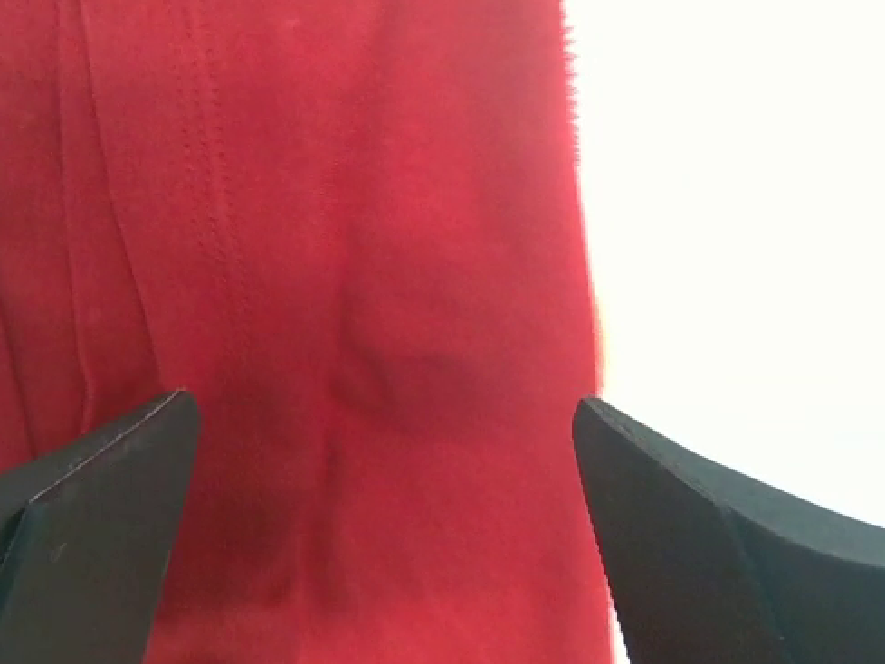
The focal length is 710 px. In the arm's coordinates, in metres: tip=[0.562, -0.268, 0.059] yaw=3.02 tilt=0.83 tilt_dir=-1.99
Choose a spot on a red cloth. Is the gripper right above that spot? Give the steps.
Red cloth: at (228, 142)
Spot straight below the gripper: (349, 389)
Offset right in the image ≈ -0.028 m
Offset up in the image ≈ 0.057 m
Image right, in the arm's axes = (cos(yaw), sin(yaw)) = (cos(3.02), sin(3.02)) = (-0.993, 0.121)
Image up, in the arm's axes = (-sin(yaw), cos(yaw)) = (-0.121, -0.993)
Move = offset right × image right + offset up × image up = -0.028 × (-0.993, 0.121) + 0.057 × (-0.121, -0.993) = (0.021, -0.060) m
Target = tip + move = (0.562, -0.268) + (0.021, -0.060) = (0.583, -0.328) m
Length of the move = √(0.021² + (-0.060)²) = 0.064 m
Lined up (within 0.02 m)? 0.064 ≥ 0.02, so no
